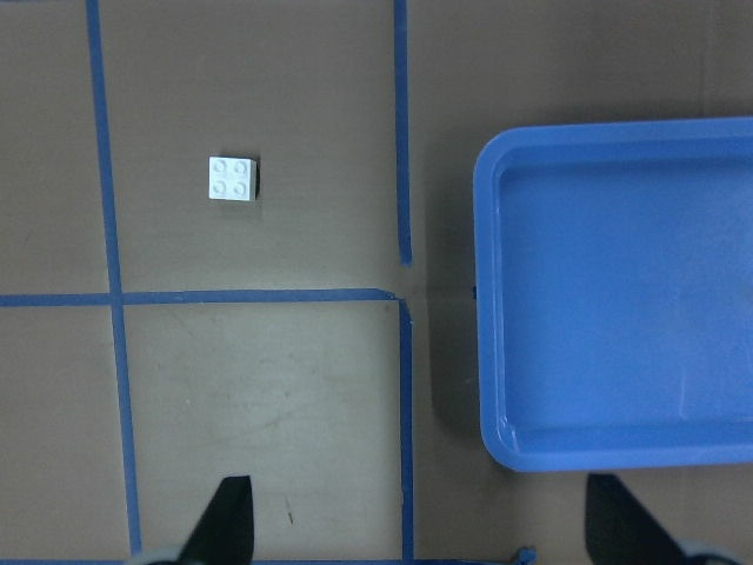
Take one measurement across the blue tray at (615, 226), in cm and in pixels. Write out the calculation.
True span ~ 26.6 cm
Opposite edges: (611, 123), (623, 467)
Apparent span = sqrt((623 - 611)**2 + (467 - 123)**2) = 344 px
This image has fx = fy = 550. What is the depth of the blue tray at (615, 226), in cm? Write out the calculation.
Depth = focal length * true span / apparent span = 550 * 26.6 / 344 = 42.5 cm
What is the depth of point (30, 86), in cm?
43.4
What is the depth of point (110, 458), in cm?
47.2
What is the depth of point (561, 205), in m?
0.44
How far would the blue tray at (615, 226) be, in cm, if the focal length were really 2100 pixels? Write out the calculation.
Depth = focal length * true span / apparent span = 2100 * 26.6 / 344 = 162.4 cm
